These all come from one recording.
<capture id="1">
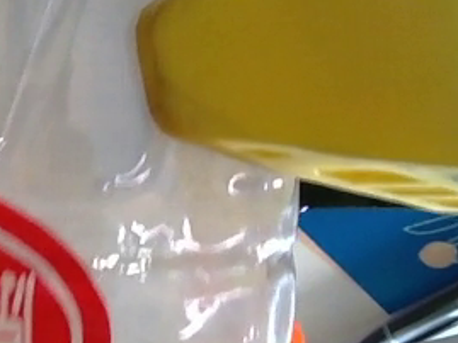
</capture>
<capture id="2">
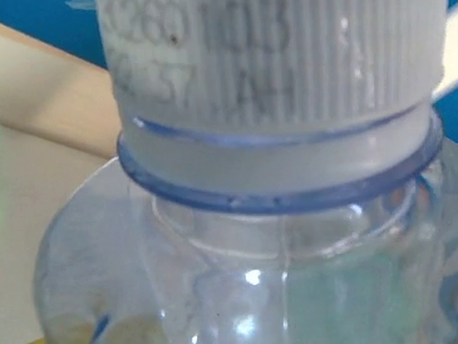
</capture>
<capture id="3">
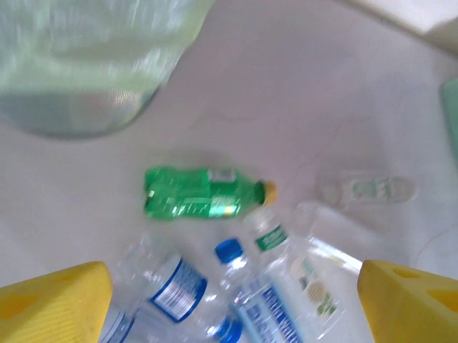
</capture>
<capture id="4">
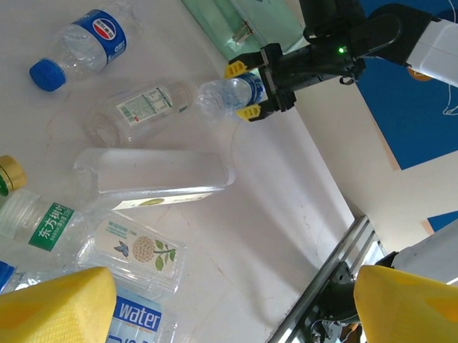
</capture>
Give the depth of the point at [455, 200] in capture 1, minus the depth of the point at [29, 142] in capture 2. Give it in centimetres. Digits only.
-53.8
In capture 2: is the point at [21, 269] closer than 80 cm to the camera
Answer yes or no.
yes
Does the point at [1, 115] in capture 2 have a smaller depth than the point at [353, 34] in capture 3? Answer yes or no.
no
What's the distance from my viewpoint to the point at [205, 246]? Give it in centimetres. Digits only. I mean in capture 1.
8.0
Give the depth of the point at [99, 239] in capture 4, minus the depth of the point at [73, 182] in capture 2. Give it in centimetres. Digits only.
-38.6
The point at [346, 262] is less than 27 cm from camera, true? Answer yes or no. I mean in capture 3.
no
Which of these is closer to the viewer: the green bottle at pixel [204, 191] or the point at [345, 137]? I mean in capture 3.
green bottle at pixel [204, 191]
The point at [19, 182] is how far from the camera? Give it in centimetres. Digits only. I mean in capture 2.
59.7
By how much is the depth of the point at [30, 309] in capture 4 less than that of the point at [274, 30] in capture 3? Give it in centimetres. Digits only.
38.7
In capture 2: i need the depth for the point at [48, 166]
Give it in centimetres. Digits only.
63.3
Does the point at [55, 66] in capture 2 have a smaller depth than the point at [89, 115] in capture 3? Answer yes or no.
no
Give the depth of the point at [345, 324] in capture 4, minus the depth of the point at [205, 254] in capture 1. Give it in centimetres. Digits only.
43.7
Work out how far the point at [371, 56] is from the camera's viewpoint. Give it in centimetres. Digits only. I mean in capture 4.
36.7
